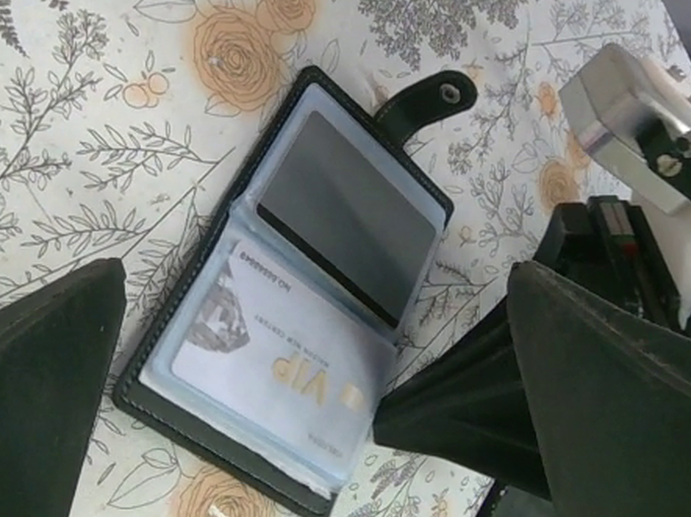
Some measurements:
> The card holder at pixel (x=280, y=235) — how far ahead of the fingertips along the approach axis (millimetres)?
roughly 70 millimetres
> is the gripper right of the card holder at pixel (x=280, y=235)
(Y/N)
Y
